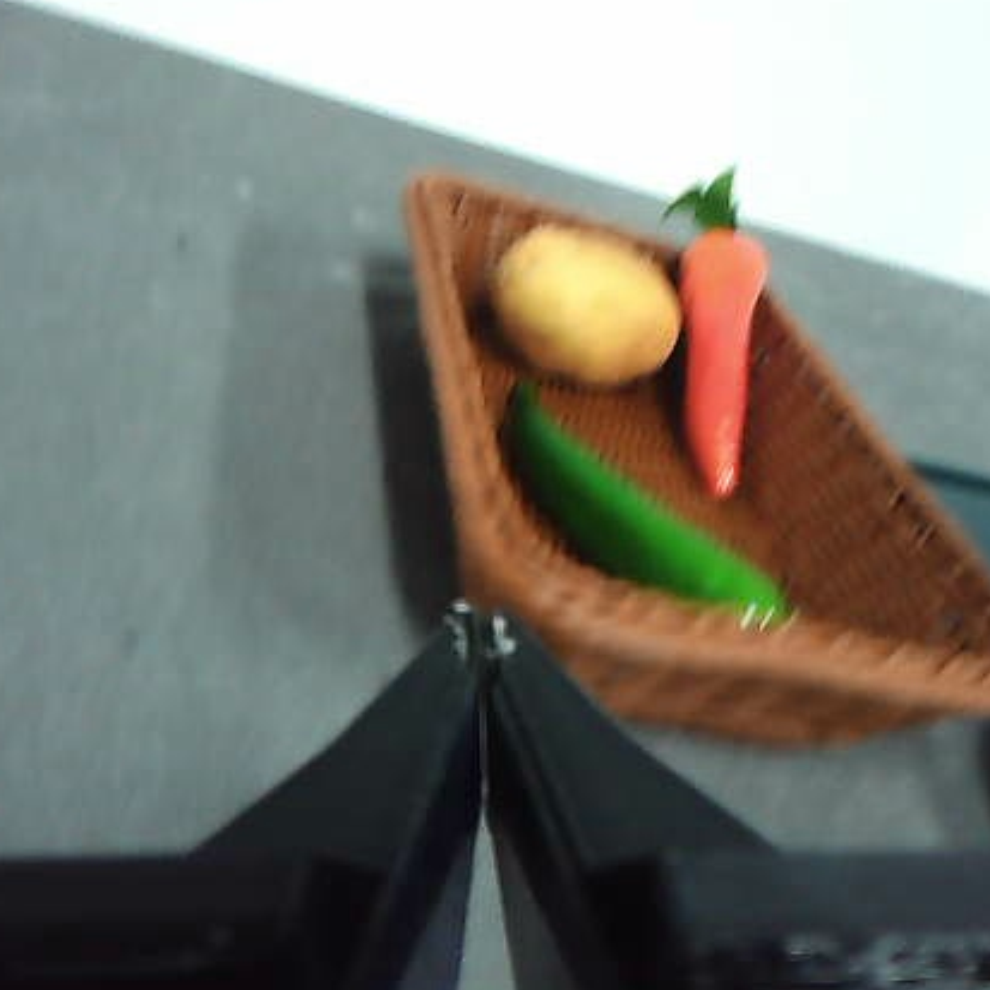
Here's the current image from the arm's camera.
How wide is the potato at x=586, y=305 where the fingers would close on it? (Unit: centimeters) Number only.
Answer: 8.4
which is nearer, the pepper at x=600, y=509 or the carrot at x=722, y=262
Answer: pepper
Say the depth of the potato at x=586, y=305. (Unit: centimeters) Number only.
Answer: 44.5
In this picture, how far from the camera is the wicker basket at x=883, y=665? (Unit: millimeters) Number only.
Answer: 295
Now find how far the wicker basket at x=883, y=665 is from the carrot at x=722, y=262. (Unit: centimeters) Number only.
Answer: 24.6
